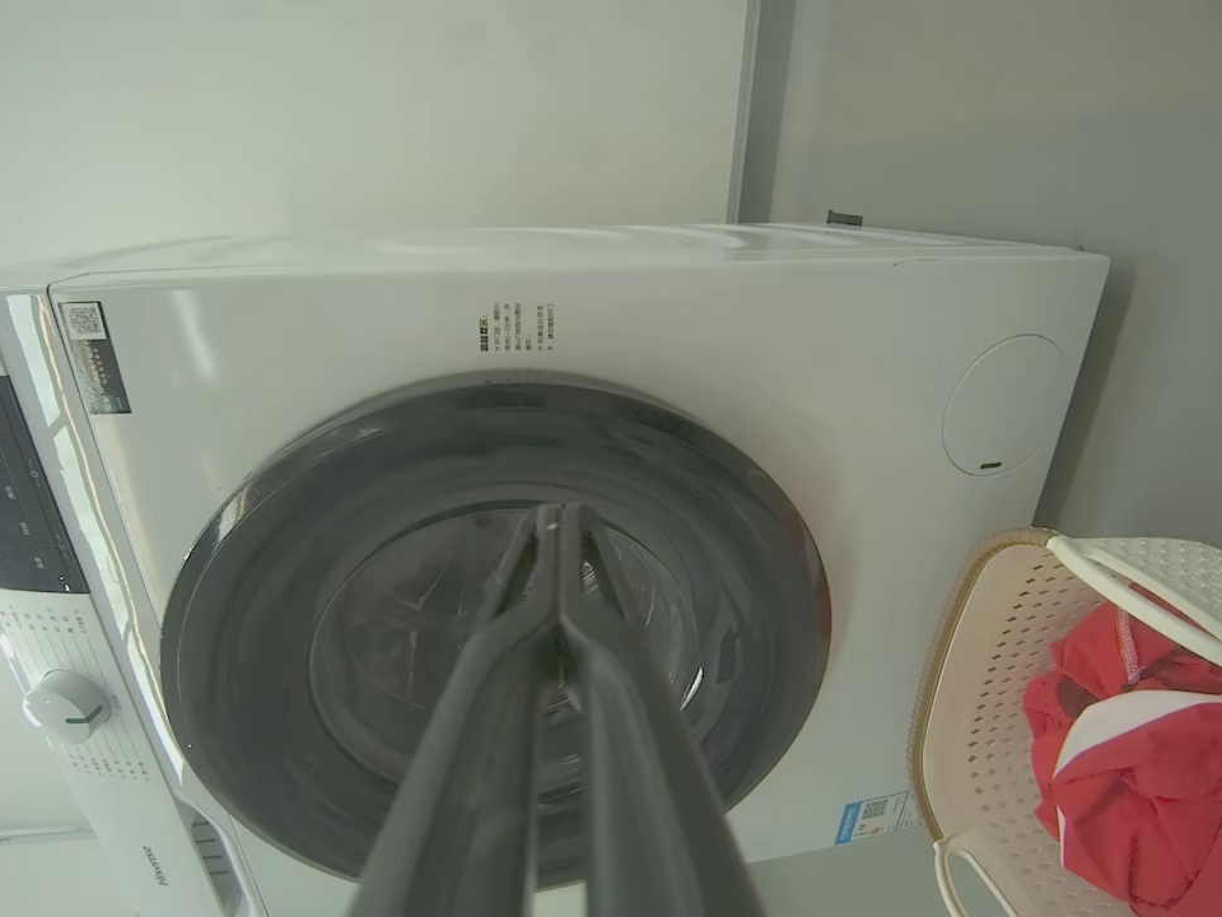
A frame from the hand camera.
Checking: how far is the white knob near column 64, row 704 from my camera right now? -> 484 millimeters
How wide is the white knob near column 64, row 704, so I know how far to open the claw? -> 59 millimeters
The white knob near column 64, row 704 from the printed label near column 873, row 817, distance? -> 771 millimeters
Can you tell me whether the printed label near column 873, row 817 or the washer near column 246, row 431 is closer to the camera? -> the washer
